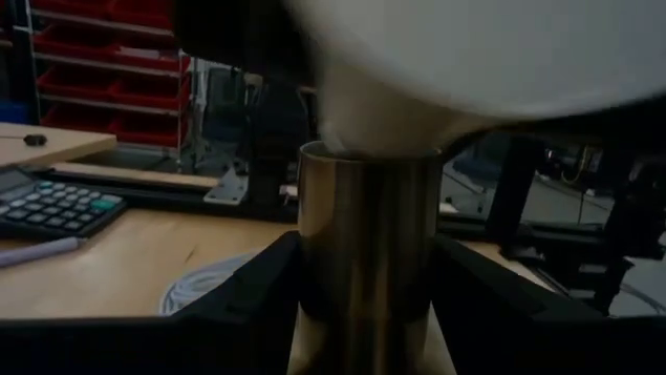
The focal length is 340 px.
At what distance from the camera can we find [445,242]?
0.096m

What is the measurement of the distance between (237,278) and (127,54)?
308.0cm

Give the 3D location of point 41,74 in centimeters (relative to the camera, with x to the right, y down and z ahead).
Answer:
(-235.6, -91.5, 274.0)

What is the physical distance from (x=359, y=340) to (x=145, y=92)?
10.532ft

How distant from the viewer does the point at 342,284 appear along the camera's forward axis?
0.275 feet

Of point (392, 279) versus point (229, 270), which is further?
point (229, 270)

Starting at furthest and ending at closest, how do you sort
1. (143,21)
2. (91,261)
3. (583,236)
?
(143,21), (583,236), (91,261)

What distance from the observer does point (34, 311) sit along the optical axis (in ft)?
0.838

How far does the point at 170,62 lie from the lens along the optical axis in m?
2.599

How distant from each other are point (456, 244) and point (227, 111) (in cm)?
334.1

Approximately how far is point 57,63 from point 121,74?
0.441 m

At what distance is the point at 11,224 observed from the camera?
0.338 m

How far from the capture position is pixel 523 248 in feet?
1.605

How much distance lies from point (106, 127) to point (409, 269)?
11.311ft

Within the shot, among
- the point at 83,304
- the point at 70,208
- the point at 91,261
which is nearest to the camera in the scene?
the point at 83,304

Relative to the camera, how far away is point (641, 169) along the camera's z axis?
1.664ft

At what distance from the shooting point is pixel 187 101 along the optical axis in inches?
118.21

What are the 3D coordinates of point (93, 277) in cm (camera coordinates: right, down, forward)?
(-21.5, 8.1, 30.4)

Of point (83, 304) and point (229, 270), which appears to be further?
point (229, 270)

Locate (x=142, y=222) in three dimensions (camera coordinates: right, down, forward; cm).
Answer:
(-24.0, 4.4, 42.7)

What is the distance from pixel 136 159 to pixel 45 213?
289.4 centimetres

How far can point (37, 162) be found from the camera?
2.057 feet
